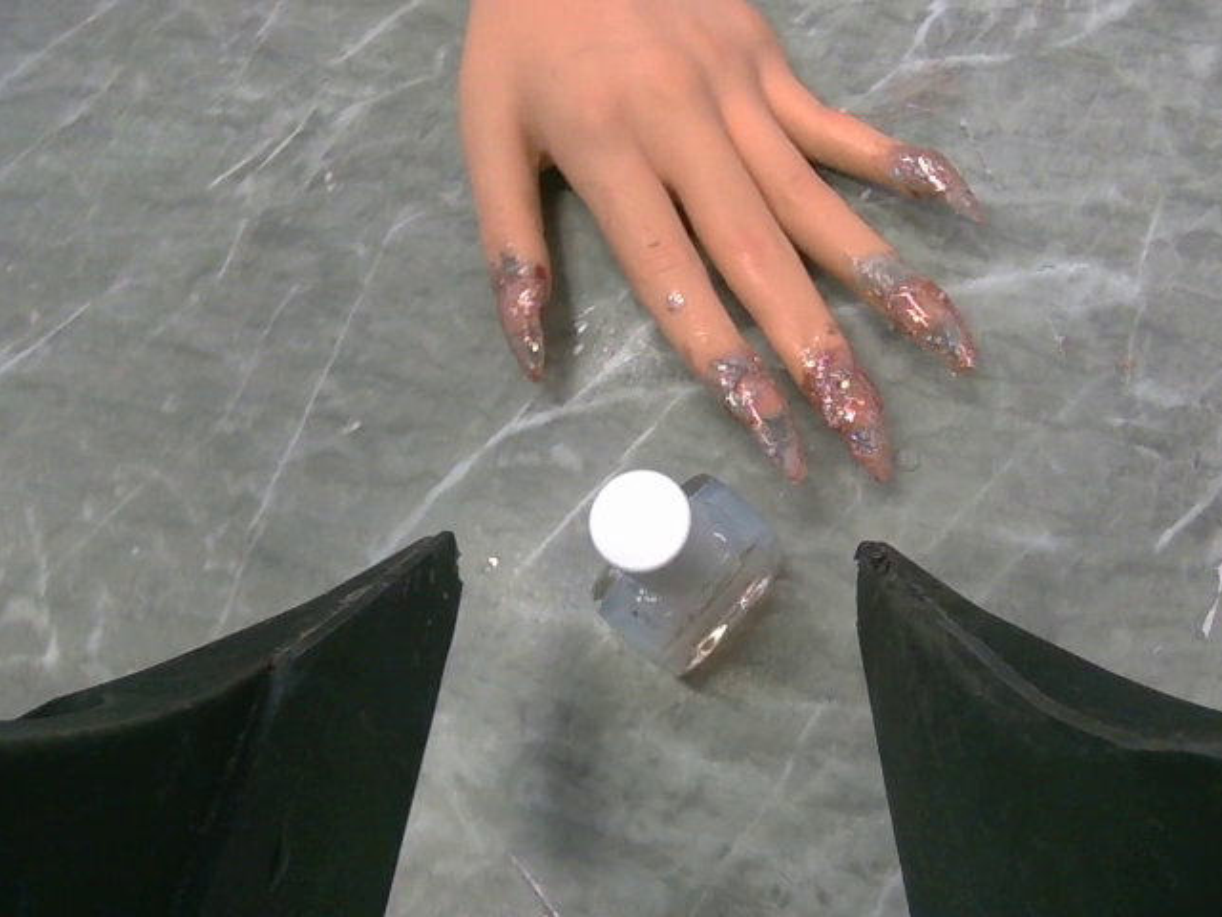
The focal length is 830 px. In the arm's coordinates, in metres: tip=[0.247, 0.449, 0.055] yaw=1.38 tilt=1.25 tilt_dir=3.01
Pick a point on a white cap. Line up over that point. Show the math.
White cap: at (638, 524)
Going straight down, the gripper lands at: (653, 558)
Error right in the image ≈ 0.004 m
Error up in the image ≈ -0.002 m
Image right, in the arm's axes = (cos(yaw), sin(yaw)) = (cos(1.38), sin(1.38)) = (0.190, 0.982)
Image up, in the arm's axes = (-sin(yaw), cos(yaw)) = (-0.982, 0.190)
Move = error right × image right + error up × image up = 0.004 × (0.190, 0.982) + (-0.002) × (-0.982, 0.190) = (0.003, 0.004) m
Goal = tip + move = (0.247, 0.449) + (0.003, 0.004) = (0.250, 0.453) m
Distance to move = √(0.003² + 0.004²) = 0.005 m
Already lined up (within 0.02 m)? 0.005 < 0.02, so yes
